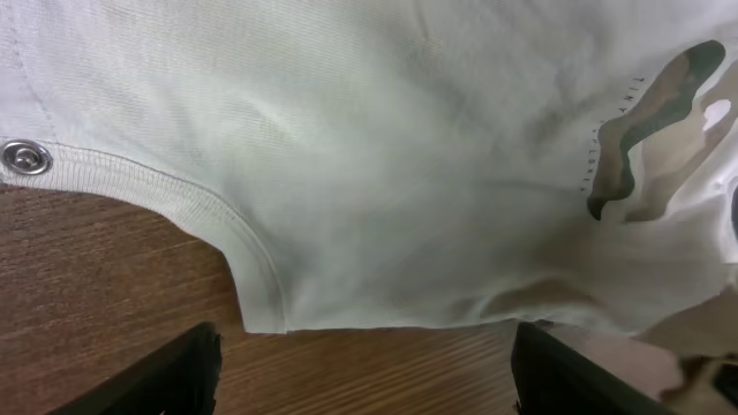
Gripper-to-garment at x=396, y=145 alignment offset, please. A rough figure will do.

Go 1 cm to the right and 4 cm up.

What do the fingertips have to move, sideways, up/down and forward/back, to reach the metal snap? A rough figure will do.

The metal snap is 9 cm to the left, 4 cm up and 2 cm forward.

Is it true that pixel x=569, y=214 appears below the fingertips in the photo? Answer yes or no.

No.

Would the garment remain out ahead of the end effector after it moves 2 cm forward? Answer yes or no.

yes

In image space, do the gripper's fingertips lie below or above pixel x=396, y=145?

The gripper's fingertips appear below pixel x=396, y=145 in the photo.

